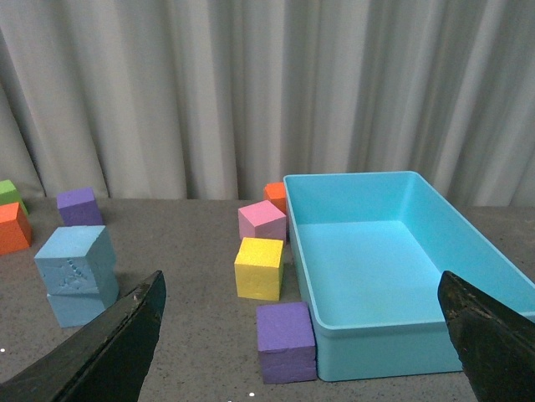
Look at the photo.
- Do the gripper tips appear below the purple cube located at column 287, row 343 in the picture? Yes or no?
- no
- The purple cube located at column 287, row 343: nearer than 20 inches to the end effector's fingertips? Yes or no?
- yes
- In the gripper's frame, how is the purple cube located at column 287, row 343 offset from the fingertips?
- 0.4 inches to the right, 8.7 inches down, 5.7 inches forward
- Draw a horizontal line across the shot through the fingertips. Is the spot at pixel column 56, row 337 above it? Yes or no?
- no
